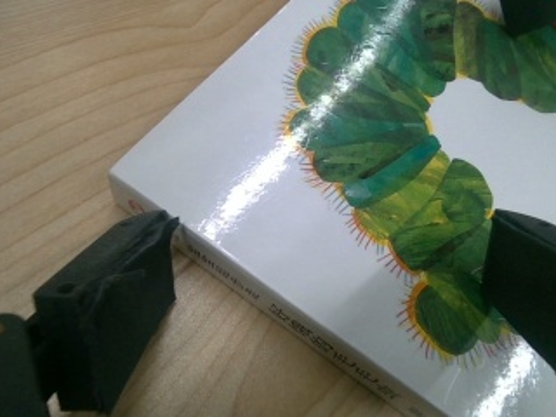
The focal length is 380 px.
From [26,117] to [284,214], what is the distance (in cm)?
8.9

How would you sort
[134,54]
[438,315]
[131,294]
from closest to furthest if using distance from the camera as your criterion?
[131,294] < [438,315] < [134,54]

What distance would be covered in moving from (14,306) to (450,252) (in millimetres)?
108

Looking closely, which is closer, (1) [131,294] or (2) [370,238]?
(1) [131,294]

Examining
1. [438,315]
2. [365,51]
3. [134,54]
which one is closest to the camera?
[438,315]

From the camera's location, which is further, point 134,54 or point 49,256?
point 134,54

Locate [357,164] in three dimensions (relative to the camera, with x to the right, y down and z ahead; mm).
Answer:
(21, -12, 101)

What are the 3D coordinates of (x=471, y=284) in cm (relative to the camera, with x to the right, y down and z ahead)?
(4.9, 1.9, 9.3)

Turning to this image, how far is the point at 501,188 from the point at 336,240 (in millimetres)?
55

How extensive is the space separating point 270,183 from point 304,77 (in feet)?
0.13

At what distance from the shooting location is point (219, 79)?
0.348ft

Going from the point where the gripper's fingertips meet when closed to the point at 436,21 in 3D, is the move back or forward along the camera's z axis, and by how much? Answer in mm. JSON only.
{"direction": "forward", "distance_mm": 23}

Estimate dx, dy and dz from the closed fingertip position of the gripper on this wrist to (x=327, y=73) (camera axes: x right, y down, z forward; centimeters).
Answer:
(0.2, -4.9, 0.2)

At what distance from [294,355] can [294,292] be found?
2.7cm

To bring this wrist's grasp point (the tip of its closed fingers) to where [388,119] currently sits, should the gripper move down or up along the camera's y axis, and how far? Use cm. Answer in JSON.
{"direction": "up", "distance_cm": 3.4}

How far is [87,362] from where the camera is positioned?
58 mm

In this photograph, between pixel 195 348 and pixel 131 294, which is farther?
pixel 195 348

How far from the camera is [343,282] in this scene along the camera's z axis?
87 millimetres

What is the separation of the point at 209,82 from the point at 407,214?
0.212 feet

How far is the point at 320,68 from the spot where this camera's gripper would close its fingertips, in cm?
5.1

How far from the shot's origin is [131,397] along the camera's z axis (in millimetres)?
88

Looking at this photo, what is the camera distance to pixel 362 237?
0.09 meters

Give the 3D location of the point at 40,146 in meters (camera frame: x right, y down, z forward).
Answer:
(-0.071, -0.019, 0.115)

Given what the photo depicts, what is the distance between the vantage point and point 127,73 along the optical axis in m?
0.14

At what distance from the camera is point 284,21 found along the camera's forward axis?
12.4cm

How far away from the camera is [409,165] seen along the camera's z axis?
4.06 inches

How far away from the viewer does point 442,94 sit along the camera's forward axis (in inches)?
4.75
